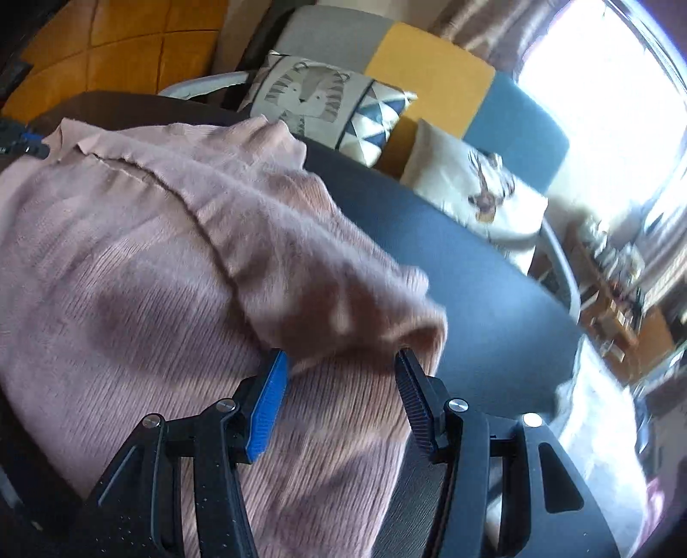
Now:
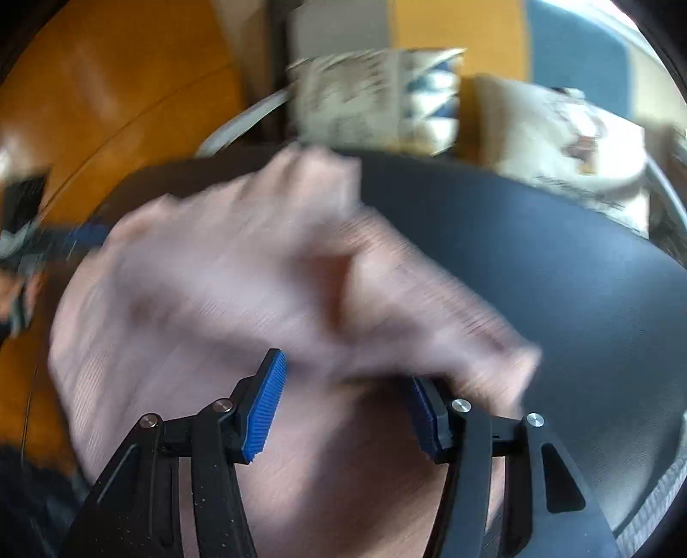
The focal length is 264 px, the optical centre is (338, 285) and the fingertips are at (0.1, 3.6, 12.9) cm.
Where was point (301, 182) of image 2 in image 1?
[268, 143]
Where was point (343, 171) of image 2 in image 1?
[302, 147]
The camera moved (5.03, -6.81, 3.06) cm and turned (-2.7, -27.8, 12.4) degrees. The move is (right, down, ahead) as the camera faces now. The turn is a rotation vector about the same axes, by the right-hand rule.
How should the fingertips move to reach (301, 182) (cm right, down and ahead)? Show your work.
In image 1: (268, 143)
Lens distortion: too large to triangulate
Depth by eye ~ 23.8 cm
Right of the camera ~ -3.5 cm
Down from the camera ~ -9.9 cm
Offset = (right, down, depth) - fingertips = (-3.5, -9.9, 23.8) - (0.1, 3.6, 12.9) = (-3.6, -13.5, 10.9) cm
Is that point where the fingertips would close? no
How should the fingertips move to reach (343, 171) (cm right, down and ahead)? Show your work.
In image 1: (302, 147)
Lens distortion: too large to triangulate
Depth by eye ~ 24.3 cm
Right of the camera ~ 0.5 cm
Down from the camera ~ -11.3 cm
Offset = (right, down, depth) - fingertips = (0.5, -11.3, 24.3) - (0.1, 3.6, 12.9) = (0.4, -14.9, 11.4) cm
Is that point where the fingertips would close? no
